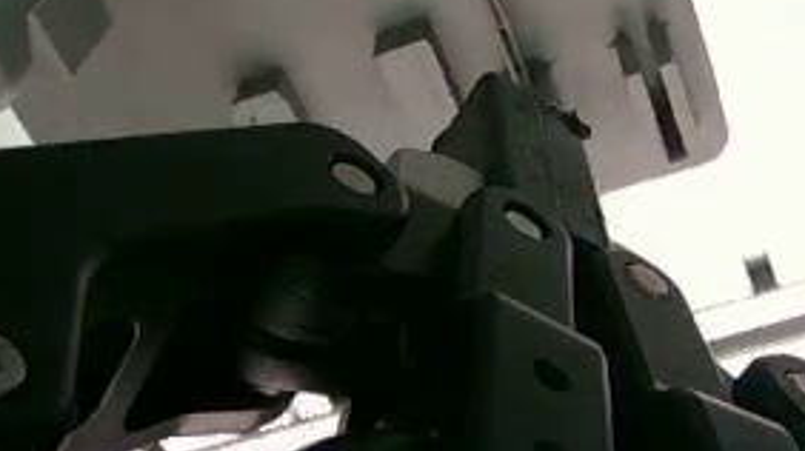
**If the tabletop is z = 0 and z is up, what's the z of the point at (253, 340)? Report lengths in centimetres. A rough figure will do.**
23 centimeters

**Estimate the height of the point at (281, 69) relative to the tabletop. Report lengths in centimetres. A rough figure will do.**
0 centimeters

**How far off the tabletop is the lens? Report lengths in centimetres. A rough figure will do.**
31 centimeters

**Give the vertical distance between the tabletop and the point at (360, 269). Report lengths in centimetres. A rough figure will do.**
22 centimeters

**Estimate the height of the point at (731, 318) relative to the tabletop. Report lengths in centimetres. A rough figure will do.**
0 centimeters

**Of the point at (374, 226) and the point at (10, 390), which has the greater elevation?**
The point at (10, 390)

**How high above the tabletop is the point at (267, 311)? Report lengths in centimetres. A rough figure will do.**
23 centimeters

